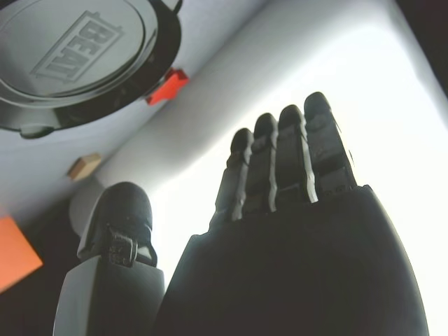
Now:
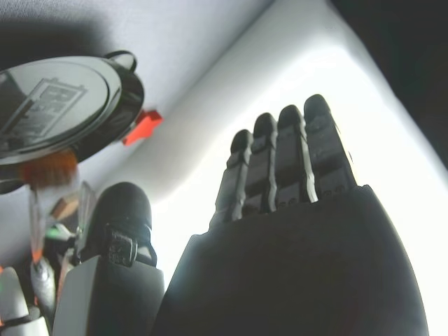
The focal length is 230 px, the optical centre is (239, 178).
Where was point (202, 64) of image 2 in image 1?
[234, 23]
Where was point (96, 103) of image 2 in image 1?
[130, 51]
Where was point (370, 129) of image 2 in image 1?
[401, 104]
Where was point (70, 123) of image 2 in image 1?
[102, 70]
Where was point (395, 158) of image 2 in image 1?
[423, 137]
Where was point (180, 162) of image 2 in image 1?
[200, 129]
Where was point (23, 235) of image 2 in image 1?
[39, 193]
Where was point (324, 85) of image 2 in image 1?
[359, 54]
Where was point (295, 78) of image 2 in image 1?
[329, 44]
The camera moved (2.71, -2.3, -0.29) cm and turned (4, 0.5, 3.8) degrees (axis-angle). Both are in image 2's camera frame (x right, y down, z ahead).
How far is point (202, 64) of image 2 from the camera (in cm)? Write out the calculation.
Same point in image 1: (234, 23)
Lens distortion: small
Without the rotation = (234, 23) rotated by (-4, -0.5, -3.8) degrees = (223, 46)
Shift in x = 223 − 202 = 21 px
Pixels from centre = 223 − 239 = -16 px
Depth = (focal length × move right − pixels from centre × move ahead) / shift = (230 × 2.71 − (-16) × (-0.29)) / 21 = (623.3 − 4.64) / 21 = 618.66 / 21 = 29.5 cm
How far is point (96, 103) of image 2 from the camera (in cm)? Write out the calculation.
Same point in image 1: (130, 51)
Lens distortion: small
Without the rotation = (130, 51) rotated by (-4, -0.5, -3.8) degrees = (124, 78)
Shift in x = 124 − 96 = 28 px
Pixels from centre = 124 − 239 = -115 px
Depth = (focal length × move right − pixels from centre × move ahead) / shift = (230 × 2.71 − (-115) × (-0.29)) / 28 = (623.3 − 33.35) / 28 = 589.95 / 28 = 21.1 cm
